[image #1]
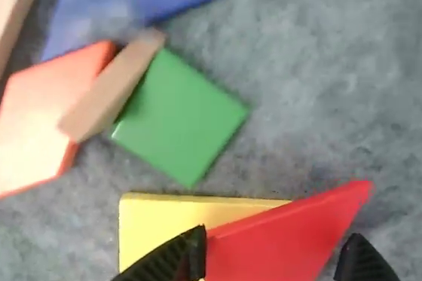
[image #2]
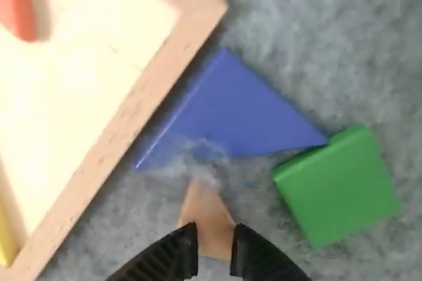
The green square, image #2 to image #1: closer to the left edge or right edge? left edge
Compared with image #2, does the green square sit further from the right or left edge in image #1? right
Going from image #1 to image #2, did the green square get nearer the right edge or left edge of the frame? right edge
